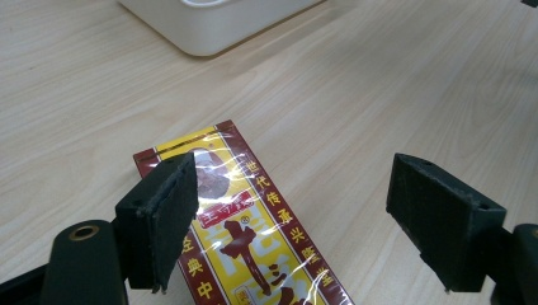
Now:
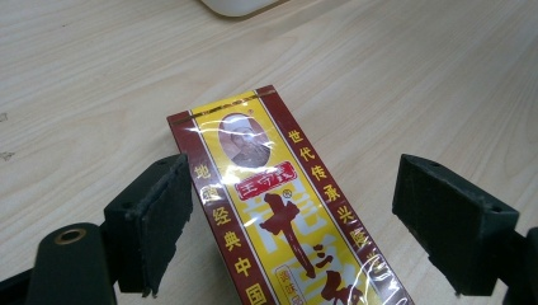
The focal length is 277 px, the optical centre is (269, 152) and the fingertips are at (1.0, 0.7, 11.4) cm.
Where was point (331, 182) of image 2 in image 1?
[285, 206]
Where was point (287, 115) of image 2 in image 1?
[244, 147]
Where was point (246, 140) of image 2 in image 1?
[207, 172]
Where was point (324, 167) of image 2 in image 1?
[278, 193]
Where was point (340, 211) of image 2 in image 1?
[293, 232]
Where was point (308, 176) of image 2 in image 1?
[264, 202]
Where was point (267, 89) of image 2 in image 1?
[225, 124]
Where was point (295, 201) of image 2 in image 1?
[252, 226]
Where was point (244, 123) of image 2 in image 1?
[205, 157]
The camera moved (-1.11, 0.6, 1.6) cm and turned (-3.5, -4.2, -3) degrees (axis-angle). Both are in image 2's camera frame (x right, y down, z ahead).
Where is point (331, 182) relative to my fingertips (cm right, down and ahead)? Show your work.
Same point in image 1: (285, 206)
Lens distortion: small
Without the rotation = (285, 206) rotated by (3.5, 4.2, 3) degrees = (303, 190)
Disparity in x = 303 - 331 = -28 px
Pixels from centre = 303 - 269 = 34 px
Depth = (focal length * move right - pixels from centre * move ahead) / disparity = (277 * (-1.11) - 34 * 1.6) / (-28) = (-307.47 - 54.4) / (-28) = -361.87 / (-28) = 12.9 cm
Right of the camera = (x - centre x) * depth / focal length = (331 - 269) * 12.9 / 277 = 2.9 cm
Down from the camera = (y - centre y) * depth / focal length = (182 - 152) * 12.9 / 277 = 1.4 cm
From the fingertips = (right, down, depth) - fingertips = (2.9, 1.4, 12.9) - (1.0, 0.7, 11.4) = (1.9, 0.7, 1.5) cm
Between the fingers? maybe
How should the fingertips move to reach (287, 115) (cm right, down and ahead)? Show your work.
Same point in image 1: (244, 147)
Lens distortion: small
Without the rotation = (244, 147) rotated by (3.5, 4.2, 3) degrees = (265, 129)
Disparity in x = 265 - 287 = -22 px
Pixels from centre = 265 - 269 = -4 px
Depth = (focal length * move right - pixels from centre * move ahead) / disparity = (277 * (-1.11) - (-4) * 1.6) / (-22) = (-307.47 - (-6.4)) / (-22) = -301.07 / (-22) = 13.7 cm
Right of the camera = (x - centre x) * depth / focal length = (287 - 269) * 13.7 / 277 = 0.9 cm
Down from the camera = (y - centre y) * depth / focal length = (115 - 152) * 13.7 / 277 = -1.8 cm
From the fingertips = (right, down, depth) - fingertips = (0.9, -1.8, 13.7) - (1.0, 0.7, 11.4) = (-0.1, -2.5, 2.3) cm
Between the fingers? no
